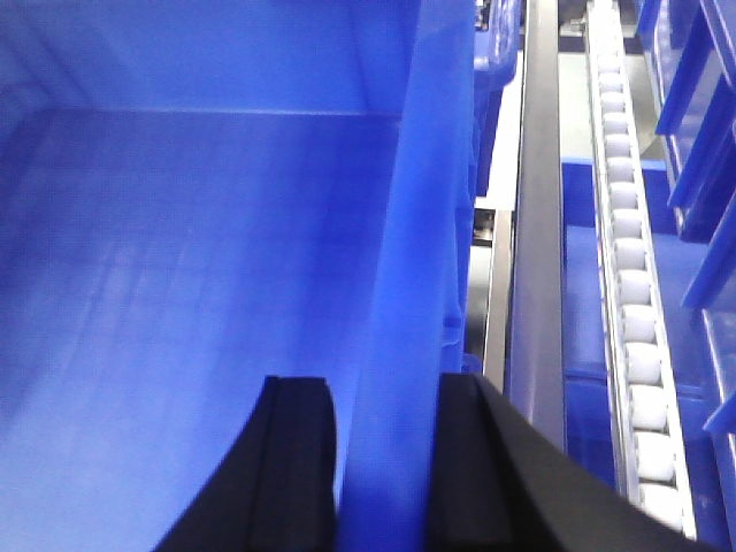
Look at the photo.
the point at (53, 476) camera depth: 27.6 cm.
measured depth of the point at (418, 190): 16.5 cm.
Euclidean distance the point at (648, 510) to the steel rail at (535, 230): 20.8 cm.
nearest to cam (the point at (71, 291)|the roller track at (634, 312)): The point at (71, 291).
